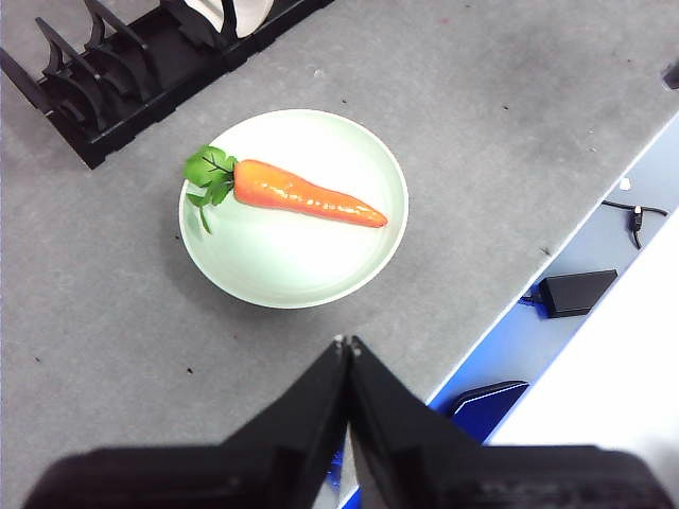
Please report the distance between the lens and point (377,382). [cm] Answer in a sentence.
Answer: Measured from the camera, point (377,382) is 10.2 centimeters away.
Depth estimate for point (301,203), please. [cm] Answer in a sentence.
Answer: The range from the camera to point (301,203) is 43.2 centimeters.
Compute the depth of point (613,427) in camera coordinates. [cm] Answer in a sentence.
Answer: Looking through the camera, point (613,427) is about 34.2 centimeters away.
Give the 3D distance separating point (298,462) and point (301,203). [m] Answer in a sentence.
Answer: In the real scene, point (298,462) and point (301,203) are separated by 0.373 meters, point to point.
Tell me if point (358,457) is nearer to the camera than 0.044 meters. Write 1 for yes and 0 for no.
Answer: 0
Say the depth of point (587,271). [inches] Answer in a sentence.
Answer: The distance between the lens and point (587,271) is 48.5 inches.
